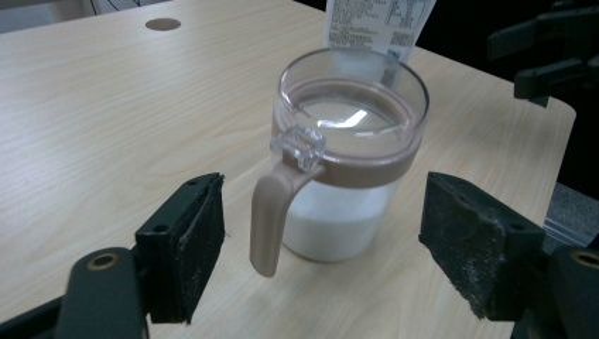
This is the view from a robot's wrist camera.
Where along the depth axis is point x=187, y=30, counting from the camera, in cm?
I'd say 43.2 centimetres.

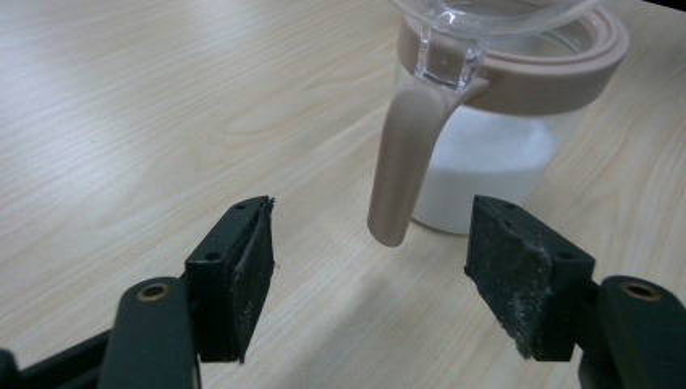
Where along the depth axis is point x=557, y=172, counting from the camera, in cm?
I'd say 20.6 centimetres.

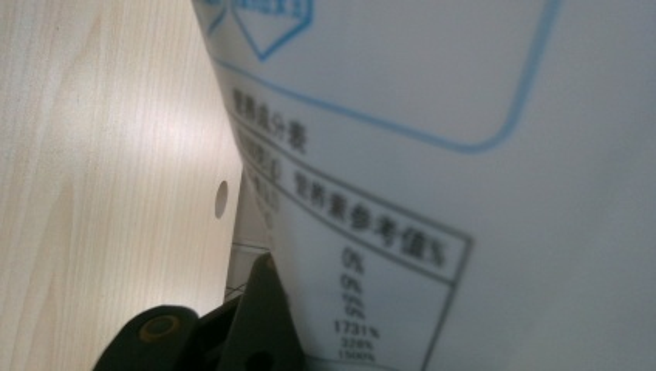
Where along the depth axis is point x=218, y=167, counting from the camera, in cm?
I'd say 39.0 centimetres.

